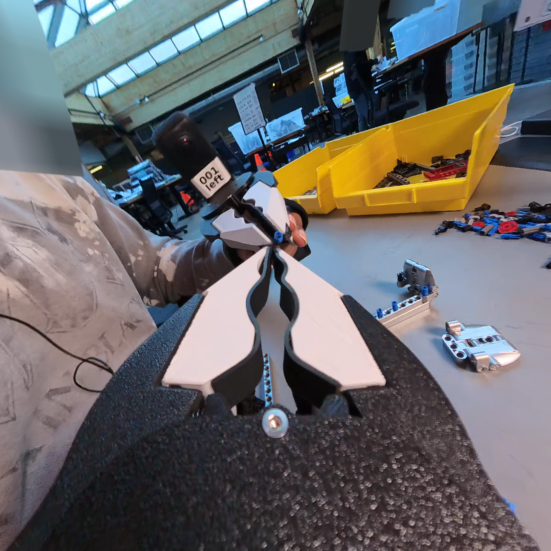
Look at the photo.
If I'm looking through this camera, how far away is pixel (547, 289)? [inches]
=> 7.7 inches
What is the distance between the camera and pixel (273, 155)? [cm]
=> 258.5 centimetres
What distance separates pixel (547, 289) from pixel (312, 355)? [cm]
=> 25.3 centimetres
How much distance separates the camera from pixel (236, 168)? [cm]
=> 333.2 centimetres
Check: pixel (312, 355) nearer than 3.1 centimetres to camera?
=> No
